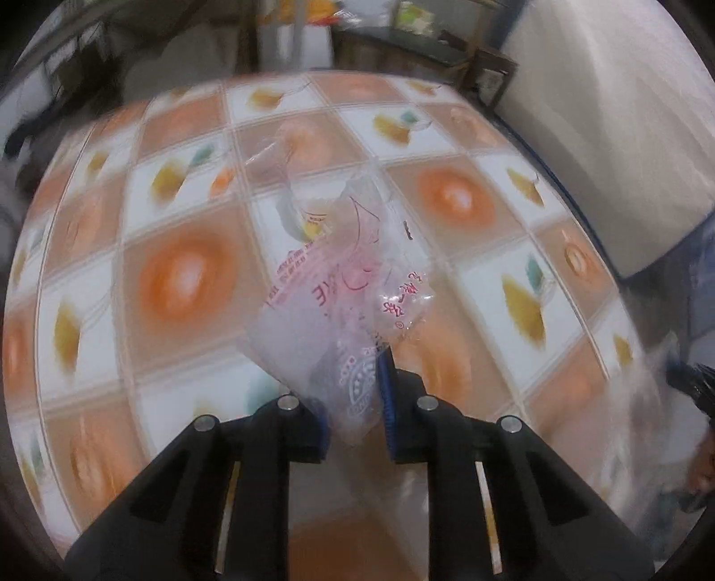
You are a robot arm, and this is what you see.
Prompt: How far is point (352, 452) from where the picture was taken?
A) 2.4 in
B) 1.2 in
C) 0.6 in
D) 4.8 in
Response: D

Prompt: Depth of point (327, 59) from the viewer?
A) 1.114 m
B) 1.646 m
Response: A

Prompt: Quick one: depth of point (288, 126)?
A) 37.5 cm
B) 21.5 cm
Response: B

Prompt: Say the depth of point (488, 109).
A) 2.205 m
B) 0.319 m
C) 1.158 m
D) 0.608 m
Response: C

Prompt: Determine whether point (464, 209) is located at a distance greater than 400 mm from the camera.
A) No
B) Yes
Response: A

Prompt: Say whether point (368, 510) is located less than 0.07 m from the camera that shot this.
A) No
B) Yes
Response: A

